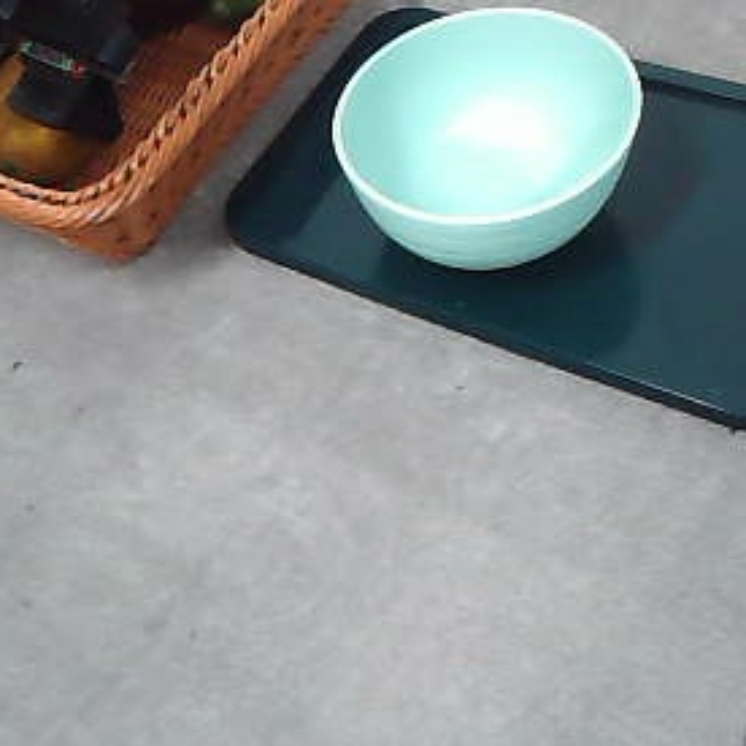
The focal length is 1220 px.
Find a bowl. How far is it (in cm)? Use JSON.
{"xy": [485, 128], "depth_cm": 53.3}
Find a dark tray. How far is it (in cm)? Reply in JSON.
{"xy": [725, 271], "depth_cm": 48.8}
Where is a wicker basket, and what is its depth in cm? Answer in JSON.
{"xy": [204, 79], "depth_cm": 52.8}
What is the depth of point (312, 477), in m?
0.474
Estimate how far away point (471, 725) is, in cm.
40.9
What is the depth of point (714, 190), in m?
0.513
